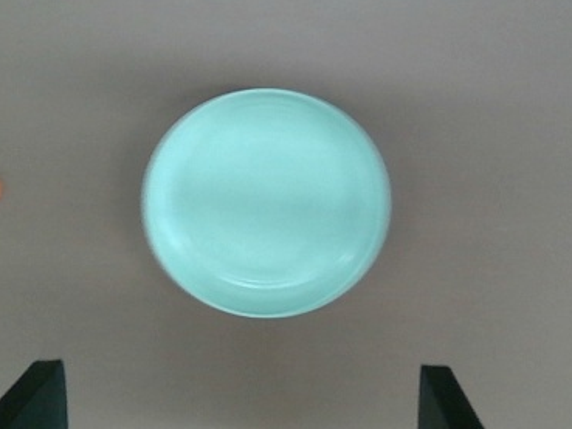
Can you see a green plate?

yes

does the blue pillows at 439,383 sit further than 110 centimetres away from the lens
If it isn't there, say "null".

null

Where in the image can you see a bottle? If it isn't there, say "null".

null

